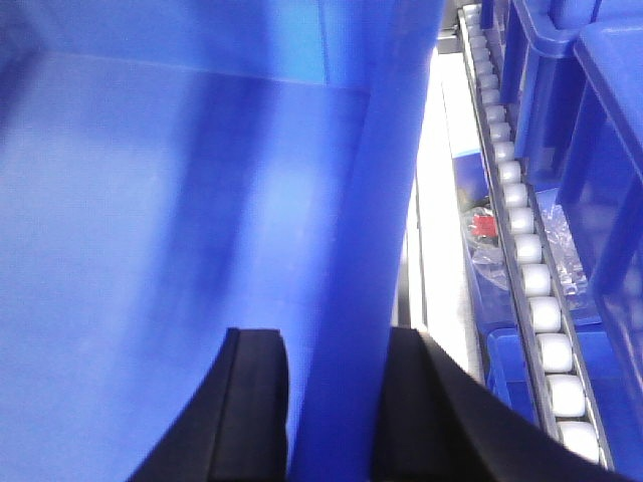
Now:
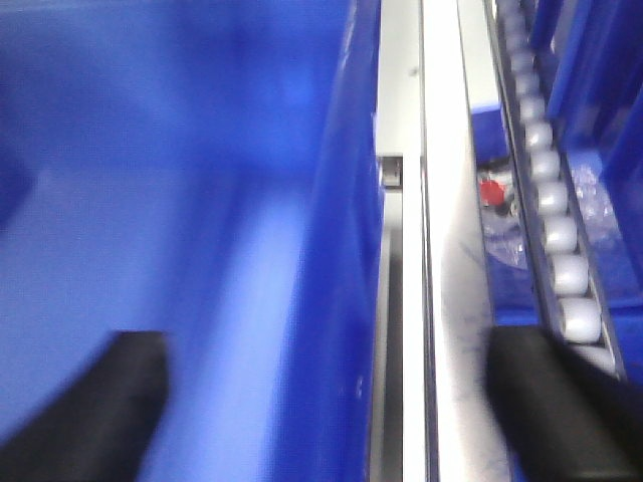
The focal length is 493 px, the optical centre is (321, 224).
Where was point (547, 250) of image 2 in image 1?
[518, 261]
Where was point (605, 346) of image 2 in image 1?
[564, 332]
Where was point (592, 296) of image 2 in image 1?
[554, 295]
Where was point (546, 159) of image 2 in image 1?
[516, 190]
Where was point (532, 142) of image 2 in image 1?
[505, 177]
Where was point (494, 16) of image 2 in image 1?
[472, 76]
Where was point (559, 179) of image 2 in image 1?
[527, 205]
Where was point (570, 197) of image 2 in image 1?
[536, 220]
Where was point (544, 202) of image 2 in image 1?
[514, 224]
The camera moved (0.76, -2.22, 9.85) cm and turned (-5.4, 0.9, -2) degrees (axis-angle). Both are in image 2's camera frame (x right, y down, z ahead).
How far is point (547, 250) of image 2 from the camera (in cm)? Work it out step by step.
Match in image 1: (518, 261)
Lens distortion: small
With the camera's turn undone = (518, 261) rotated by (5.4, -0.9, 2) degrees = (508, 221)
Disparity in x = 508 - 547 = -39 px
Pixels from centre = 508 - 321 = 187 px
Depth = (focal length · move right - pixels from centre · move ahead) / disparity = (493 · 0.76 - 187 · 9.85) / (-39) = (374.68 - 1841.95) / (-39) = -1467.27 / (-39) = 37.6 cm
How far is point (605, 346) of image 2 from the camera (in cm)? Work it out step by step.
Match in image 1: (564, 332)
Lens distortion: small
With the camera's turn undone = (564, 332) rotated by (5.4, -0.9, 2) degrees = (548, 292)
Disparity in x = 548 - 605 = -57 px
Pixels from centre = 548 - 321 = 227 px
Depth = (focal length · move right - pixels from centre · move ahead) / disparity = (493 · 0.76 - 227 · 9.85) / (-57) = (374.68 - 2235.95) / (-57) = -1861.27 / (-57) = 32.7 cm
